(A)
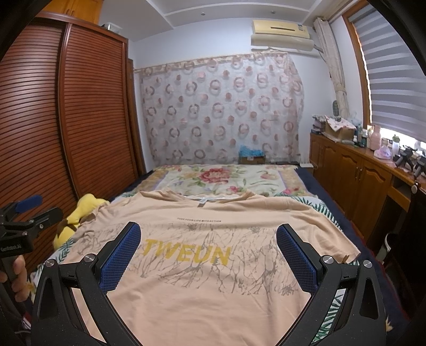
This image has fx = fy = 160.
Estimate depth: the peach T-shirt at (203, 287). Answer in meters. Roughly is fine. 0.2
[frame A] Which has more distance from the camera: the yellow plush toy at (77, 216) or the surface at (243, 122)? surface at (243, 122)
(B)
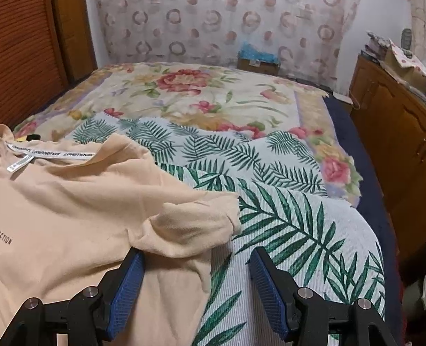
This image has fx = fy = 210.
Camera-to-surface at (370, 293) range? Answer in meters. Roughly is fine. 0.1
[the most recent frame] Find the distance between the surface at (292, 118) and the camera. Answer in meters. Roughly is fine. 0.8
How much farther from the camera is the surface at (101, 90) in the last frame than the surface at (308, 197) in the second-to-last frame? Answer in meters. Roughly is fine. 0.5
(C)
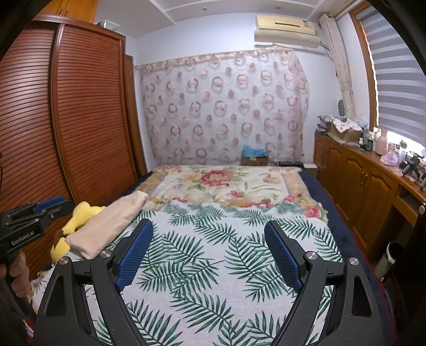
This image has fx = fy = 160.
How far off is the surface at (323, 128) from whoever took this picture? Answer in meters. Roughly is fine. 1.6
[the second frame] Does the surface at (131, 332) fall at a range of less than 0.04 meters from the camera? nope
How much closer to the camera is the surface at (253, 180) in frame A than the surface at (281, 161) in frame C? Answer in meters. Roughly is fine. 0.8
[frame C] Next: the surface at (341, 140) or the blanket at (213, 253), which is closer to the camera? blanket at (213, 253)
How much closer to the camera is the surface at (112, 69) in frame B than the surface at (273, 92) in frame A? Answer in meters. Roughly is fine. 0.7
